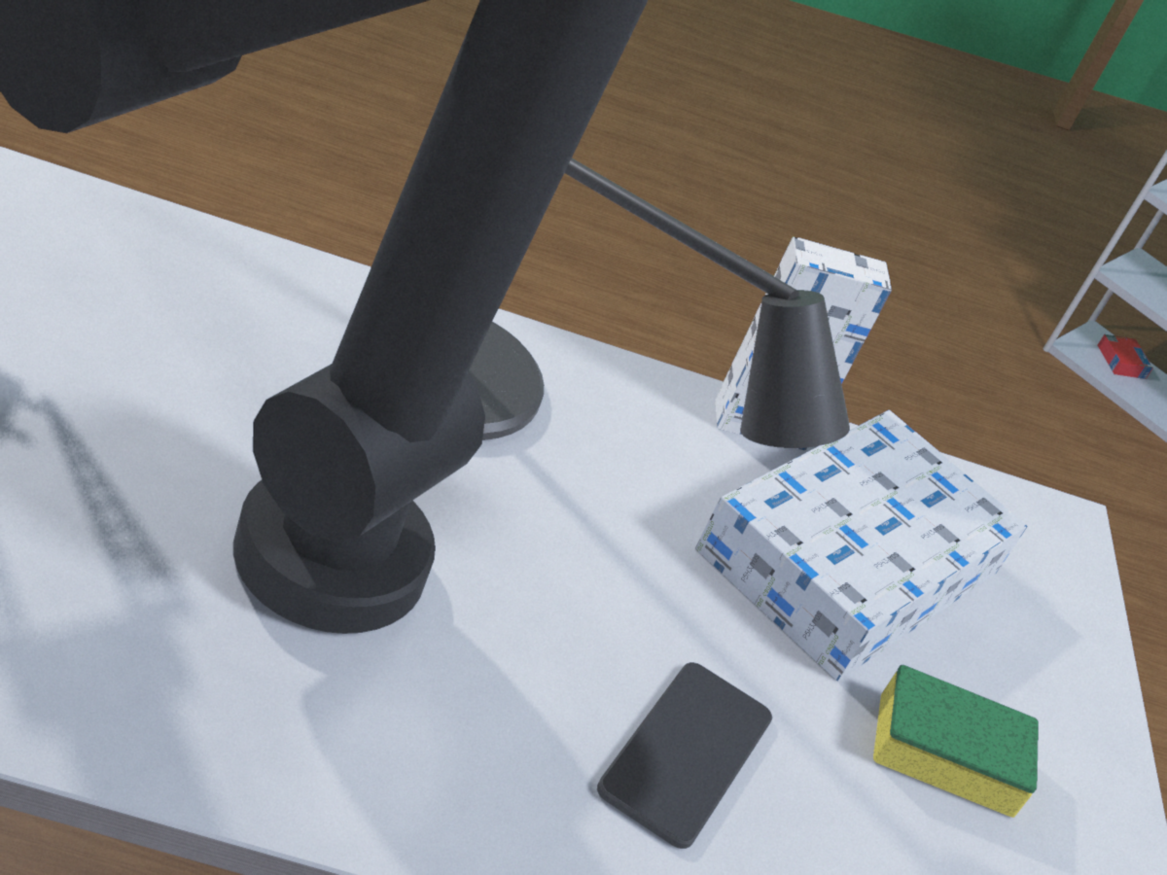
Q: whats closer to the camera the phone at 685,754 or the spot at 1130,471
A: phone at 685,754
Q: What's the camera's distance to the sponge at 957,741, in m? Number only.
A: 1.21
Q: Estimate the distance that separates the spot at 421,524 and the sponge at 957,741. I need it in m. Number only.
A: 0.40
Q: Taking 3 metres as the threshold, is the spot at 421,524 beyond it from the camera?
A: No.
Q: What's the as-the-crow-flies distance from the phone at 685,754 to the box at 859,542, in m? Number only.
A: 0.24
